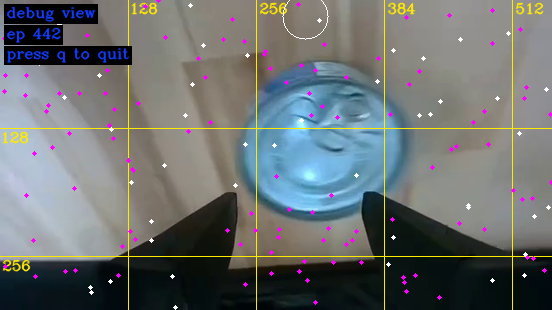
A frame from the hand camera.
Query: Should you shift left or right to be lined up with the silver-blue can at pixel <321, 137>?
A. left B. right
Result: B.
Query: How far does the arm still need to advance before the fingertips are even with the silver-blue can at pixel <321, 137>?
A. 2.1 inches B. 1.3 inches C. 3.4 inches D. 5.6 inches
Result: A.
